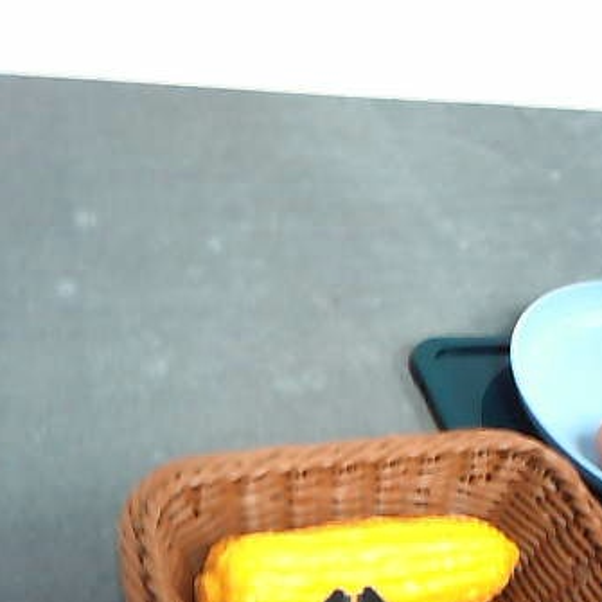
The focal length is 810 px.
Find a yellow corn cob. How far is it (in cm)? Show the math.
Position in the image: (435, 566)
Opposite edges: (196, 590), (517, 561)
Apparent size = √((517 - 196)² + (590 - 561)²) = 322 px
True size ≈ 13.7 cm
Distance from the camera = focal length · true size / apparent size = 810 · 13.7 / 322 = 34.5 cm
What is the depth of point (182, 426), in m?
0.425
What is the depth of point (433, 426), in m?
0.466
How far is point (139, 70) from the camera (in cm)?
68.6
